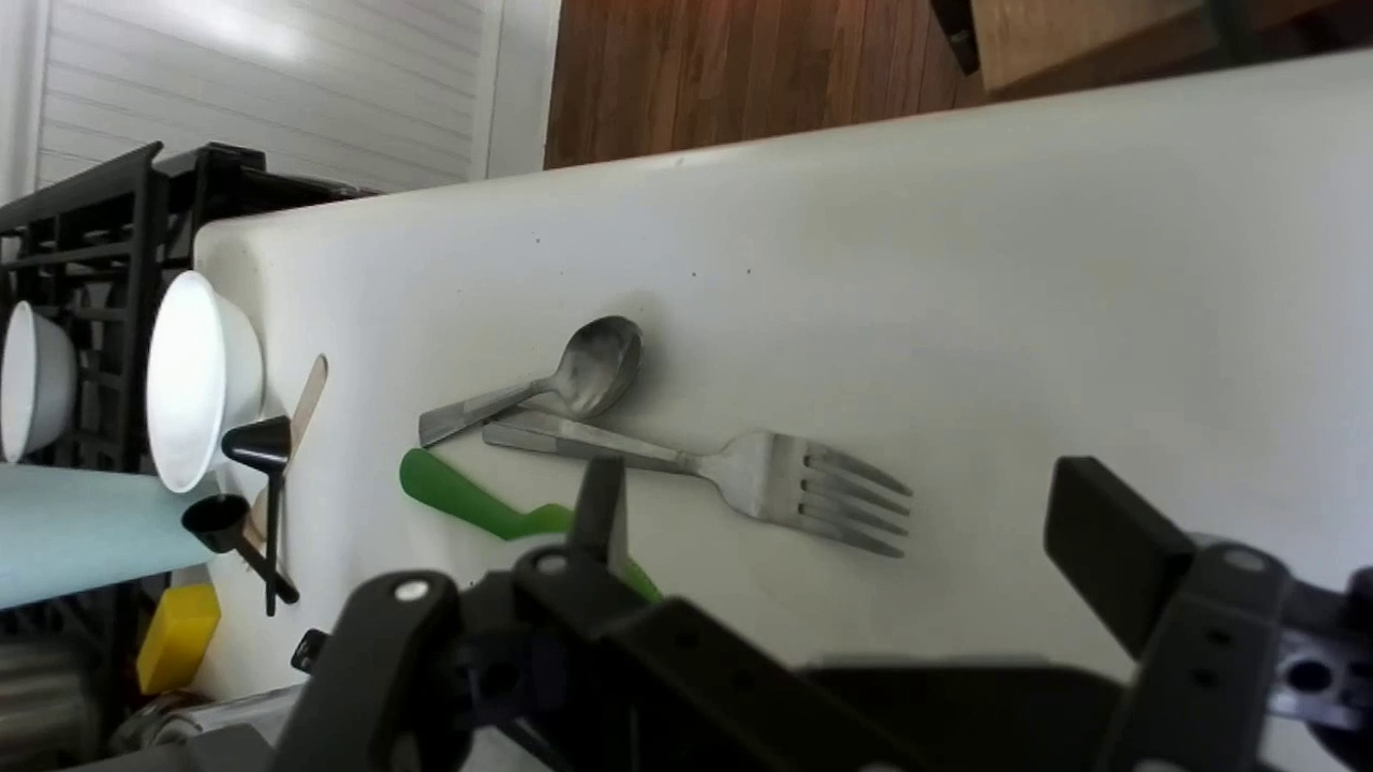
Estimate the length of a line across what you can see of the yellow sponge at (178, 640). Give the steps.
True span ≈ 3.8 cm
Edge pixels: (148, 628), (204, 651)
Apparent span = √((204 − 148)² + (651 − 628)²) = 61 px
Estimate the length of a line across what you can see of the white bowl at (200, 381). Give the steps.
True span ≈ 11.7 cm
Edge pixels: (199, 481), (210, 284)
Apparent span = √((210 − 199)² + (481 − 284)²) = 197 px
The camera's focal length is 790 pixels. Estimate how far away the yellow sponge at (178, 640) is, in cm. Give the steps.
Distance from the camera = focal length × true span / apparent span = 790 × 3.8 / 61 = 49.2 cm
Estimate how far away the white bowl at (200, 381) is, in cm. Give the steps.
Distance from the camera = focal length × true span / apparent span = 790 × 11.7 / 197 = 46.9 cm
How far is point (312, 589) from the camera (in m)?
0.435
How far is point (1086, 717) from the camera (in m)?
0.086
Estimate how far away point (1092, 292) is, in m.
0.178
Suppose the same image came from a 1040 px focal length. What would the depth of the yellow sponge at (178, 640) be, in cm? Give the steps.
Distance from the camera = focal length × true span / apparent span = 1040 × 3.8 / 61 = 64.8 cm
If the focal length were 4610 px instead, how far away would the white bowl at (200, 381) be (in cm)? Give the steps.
Distance from the camera = focal length × true span / apparent span = 4610 × 11.7 / 197 = 273.8 cm
